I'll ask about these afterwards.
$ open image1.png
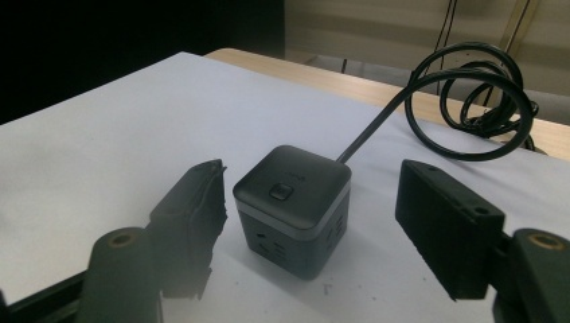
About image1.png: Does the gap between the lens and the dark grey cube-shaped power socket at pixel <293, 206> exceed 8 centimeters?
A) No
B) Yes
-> B)
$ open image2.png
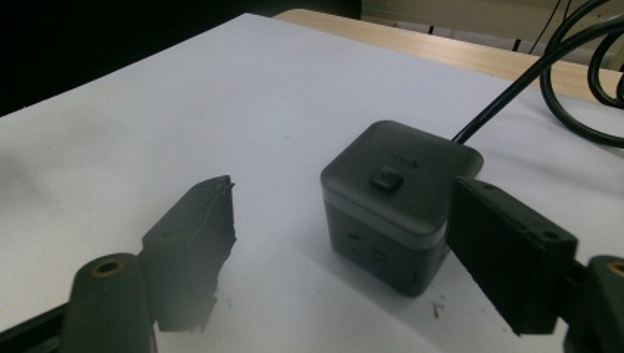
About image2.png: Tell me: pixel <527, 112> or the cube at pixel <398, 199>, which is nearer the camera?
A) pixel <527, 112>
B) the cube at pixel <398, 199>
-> B)
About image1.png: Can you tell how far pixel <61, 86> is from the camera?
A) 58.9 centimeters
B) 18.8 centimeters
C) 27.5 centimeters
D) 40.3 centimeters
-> A)
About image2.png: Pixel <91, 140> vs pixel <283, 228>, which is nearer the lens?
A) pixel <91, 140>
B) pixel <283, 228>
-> B)
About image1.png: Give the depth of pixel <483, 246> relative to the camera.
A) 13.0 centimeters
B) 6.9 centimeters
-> B)
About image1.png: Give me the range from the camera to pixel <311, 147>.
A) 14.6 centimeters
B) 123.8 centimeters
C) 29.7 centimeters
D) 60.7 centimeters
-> C)
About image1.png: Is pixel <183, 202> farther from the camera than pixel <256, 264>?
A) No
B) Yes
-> A)
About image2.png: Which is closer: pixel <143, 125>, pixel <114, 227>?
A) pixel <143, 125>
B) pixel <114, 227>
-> B)
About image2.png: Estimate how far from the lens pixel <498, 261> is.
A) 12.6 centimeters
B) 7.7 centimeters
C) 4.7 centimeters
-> B)
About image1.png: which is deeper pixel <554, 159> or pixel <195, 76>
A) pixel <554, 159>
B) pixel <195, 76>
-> B)
